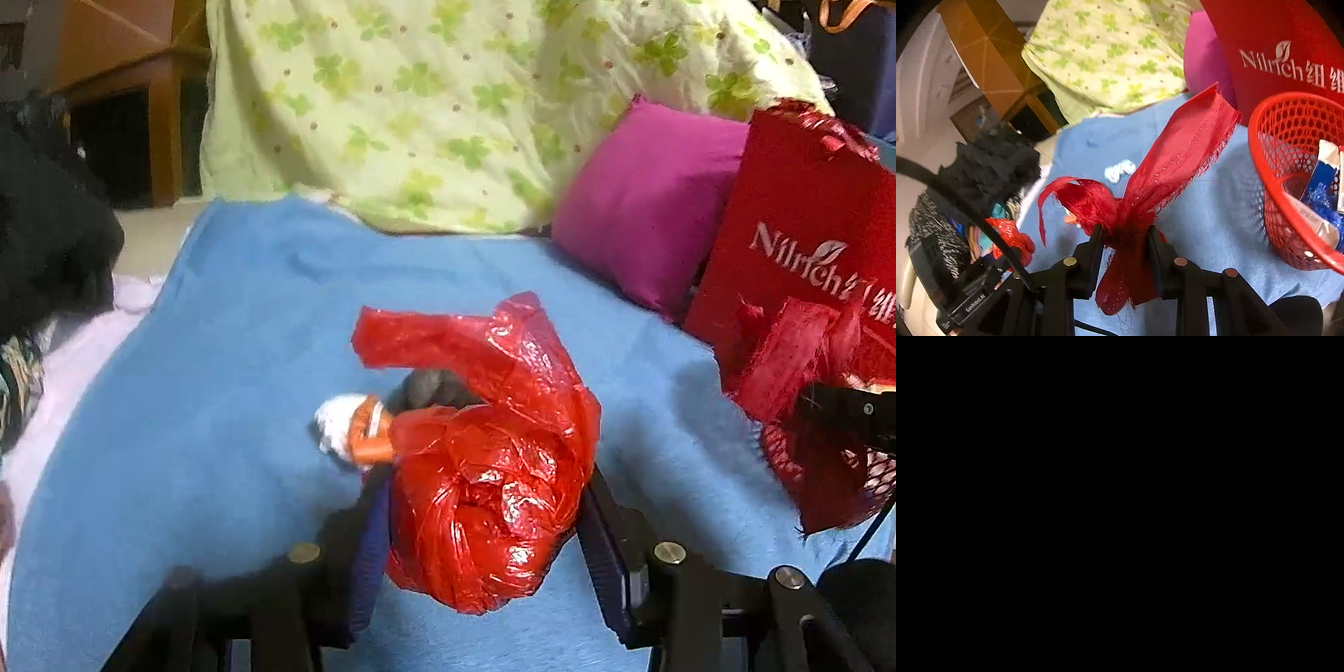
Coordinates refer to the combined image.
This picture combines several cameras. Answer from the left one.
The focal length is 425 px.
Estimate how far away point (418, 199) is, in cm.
87.1
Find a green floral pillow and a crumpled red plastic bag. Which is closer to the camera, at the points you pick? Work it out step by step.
Green floral pillow: pixel (448, 62), depth ≈ 85.8 cm
Crumpled red plastic bag: pixel (496, 484), depth ≈ 9.7 cm
Comparison: 9.7 < 85.8
Answer: crumpled red plastic bag
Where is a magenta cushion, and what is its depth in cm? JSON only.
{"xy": [649, 201], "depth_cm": 56.5}
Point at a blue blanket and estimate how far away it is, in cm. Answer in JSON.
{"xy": [205, 374], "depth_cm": 37.5}
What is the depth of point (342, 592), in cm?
6.7
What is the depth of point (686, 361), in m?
0.49
